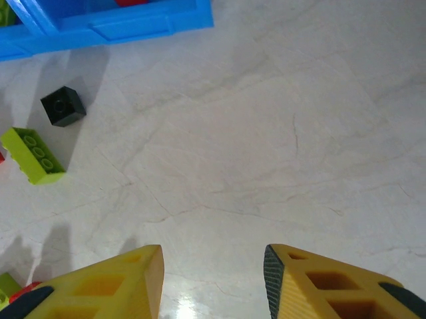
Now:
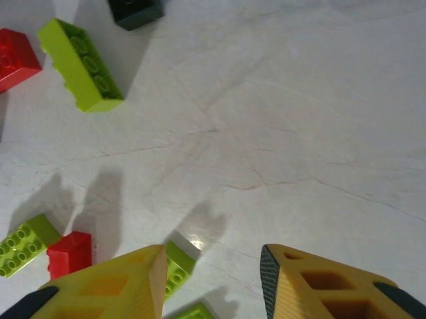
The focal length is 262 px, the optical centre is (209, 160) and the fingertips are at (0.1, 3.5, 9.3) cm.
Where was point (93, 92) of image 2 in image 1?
[40, 170]
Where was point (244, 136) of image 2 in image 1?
[151, 184]
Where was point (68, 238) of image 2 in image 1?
[27, 287]
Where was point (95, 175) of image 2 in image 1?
[48, 231]
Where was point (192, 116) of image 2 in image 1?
[114, 176]
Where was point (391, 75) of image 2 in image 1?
[233, 131]
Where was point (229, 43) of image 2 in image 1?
[131, 125]
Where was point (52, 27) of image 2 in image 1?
[10, 133]
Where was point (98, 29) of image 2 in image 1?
[44, 128]
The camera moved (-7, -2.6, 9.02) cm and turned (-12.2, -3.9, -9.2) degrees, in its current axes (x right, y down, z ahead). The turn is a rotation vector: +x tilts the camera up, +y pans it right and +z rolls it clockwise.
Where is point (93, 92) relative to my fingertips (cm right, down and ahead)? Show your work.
In image 1: (40, 170)
Lens distortion: small
With the camera's turn undone = (40, 170) rotated by (12.2, 3.9, 9.2) degrees = (65, 89)
Parallax in x = 65 - 93 = -28 px
Pixels from centre = 65 - 209 = -144 px
Depth = (focal length * move right - pixels from centre * move ahead) / parallax = (262 * (-7) - (-144) * 9.02) / (-28) = (-1834 - (-1298.88)) / (-28) = -535.12 / (-28) = 19.1 cm
Right of the camera = (x - centre x) * depth / focal length = (93 - 209) * 19.1 / 262 = -8.5 cm
Down from the camera = (y - centre y) * depth / focal length = (92 - 160) * 19.1 / 262 = -5.0 cm
Offset = (right, down, depth) - fingertips = (-8.5, -5.0, 19.1) - (0.1, 3.5, 9.3) = (-8.6, -8.5, 9.8) cm
Between the fingers? no
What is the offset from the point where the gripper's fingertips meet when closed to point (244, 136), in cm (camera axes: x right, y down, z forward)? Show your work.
In image 1: (151, 184)
Lens distortion: small
With the camera's turn undone = (151, 184) rotated by (12.2, 3.9, 9.2) degrees = (171, 120)
Parallax in x = 171 - 244 = -73 px
Pixels from centre = 171 - 209 = -38 px
Depth = (focal length * move right - pixels from centre * move ahead) / parallax = (262 * (-7) - (-38) * 9.02) / (-73) = (-1834 - (-342.76)) / (-73) = -1491.24 / (-73) = 20.4 cm
Right of the camera = (x - centre x) * depth / focal length = (244 - 209) * 20.4 / 262 = 2.7 cm
Down from the camera = (y - centre y) * depth / focal length = (136 - 160) * 20.4 / 262 = -1.9 cm
Offset = (right, down, depth) - fingertips = (2.7, -1.9, 20.4) - (0.1, 3.5, 9.3) = (2.6, -5.4, 11.1) cm
Between the fingers? no
